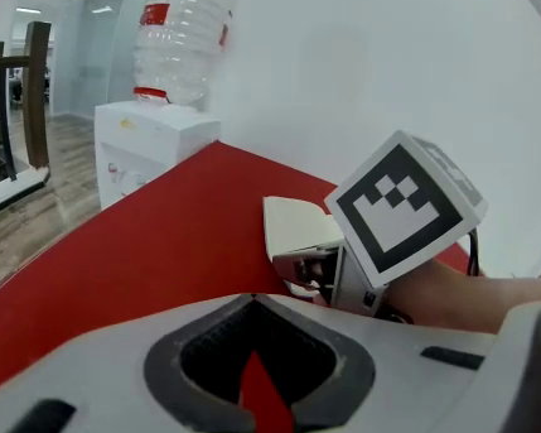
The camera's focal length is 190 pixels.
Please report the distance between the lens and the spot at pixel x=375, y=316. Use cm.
Roughly 11.1 centimetres from the viewpoint.
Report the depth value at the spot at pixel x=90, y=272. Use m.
Roughly 0.150 metres from the viewpoint.
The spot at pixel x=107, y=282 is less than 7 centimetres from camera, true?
No.
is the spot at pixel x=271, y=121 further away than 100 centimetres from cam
No.
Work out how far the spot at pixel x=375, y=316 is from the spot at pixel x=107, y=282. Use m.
It comes to 0.240 metres.
